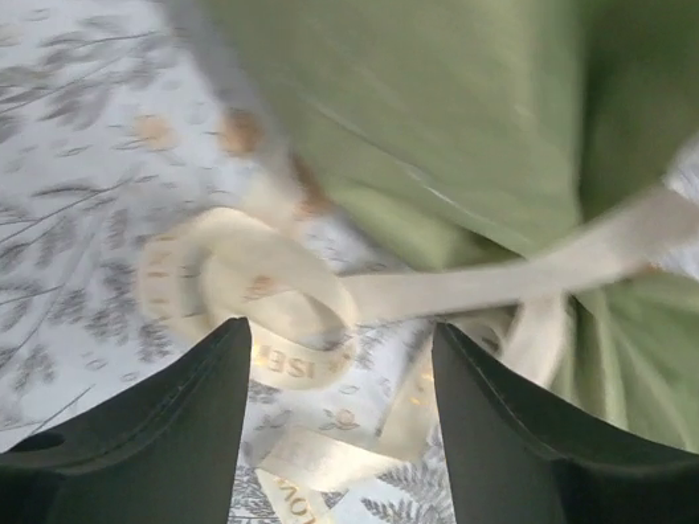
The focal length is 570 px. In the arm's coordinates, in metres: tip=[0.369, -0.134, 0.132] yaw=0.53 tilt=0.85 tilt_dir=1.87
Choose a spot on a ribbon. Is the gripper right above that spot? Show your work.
Ribbon: at (227, 267)
Where the gripper would land: (281, 284)
Error right in the picture ≈ -0.025 m
Error up in the picture ≈ 0.007 m
Picture right, in the arm's axes = (cos(yaw), sin(yaw)) = (cos(0.53), sin(0.53)) = (0.863, 0.506)
Picture up, in the arm's axes = (-sin(yaw), cos(yaw)) = (-0.506, 0.863)
Move = error right × picture right + error up × picture up = -0.025 × (0.863, 0.506) + 0.007 × (-0.506, 0.863) = (-0.025, -0.007) m
Goal = tip + move = (0.369, -0.134) + (-0.025, -0.007) = (0.344, -0.141) m
Distance to move = √((-0.025)² + (-0.007)²) = 0.026 m
Lined up (within 0.02 m)? 0.026 ≥ 0.02, so no
